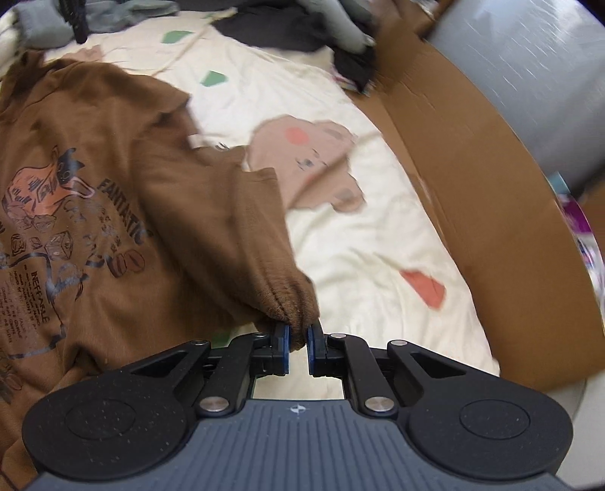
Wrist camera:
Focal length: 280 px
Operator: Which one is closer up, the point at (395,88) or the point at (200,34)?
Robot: point at (200,34)
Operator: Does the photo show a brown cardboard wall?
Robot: yep
